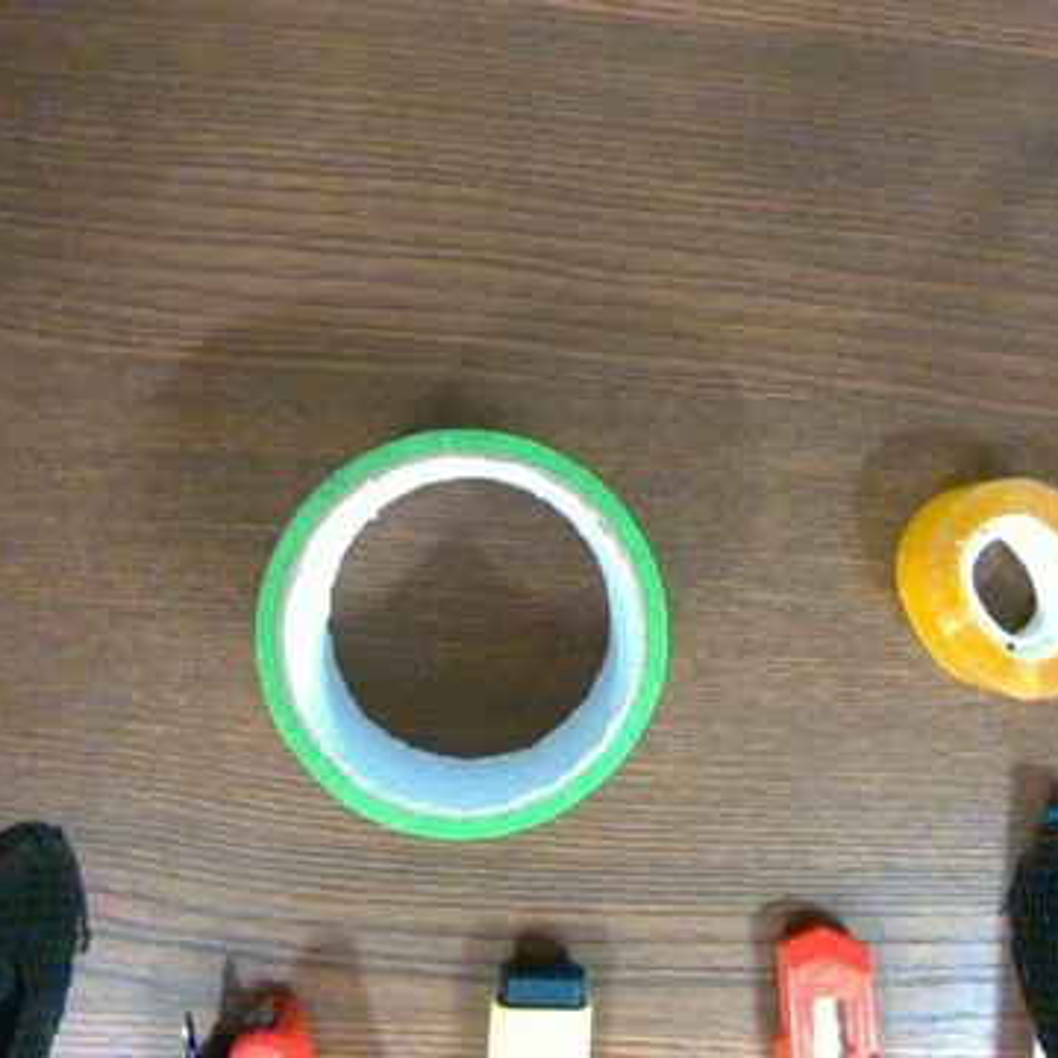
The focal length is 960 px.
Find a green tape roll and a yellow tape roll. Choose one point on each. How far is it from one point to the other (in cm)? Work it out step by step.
Green tape roll: at (433, 794), depth ≈ 21.5 cm
Yellow tape roll: at (1035, 662), depth ≈ 24.8 cm
Offset in the image plane ≈ 15.5 cm
Depth offset = 24.8 - 21.5 = 3.3 cm
Distance = sqrt(offset in the image plane^2 + depth offset^2) = sqrt(15.5^2 + 3.3^2) = 15.8 cm
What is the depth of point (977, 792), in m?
0.26
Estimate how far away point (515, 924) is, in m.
0.26
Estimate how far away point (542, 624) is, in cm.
25.9
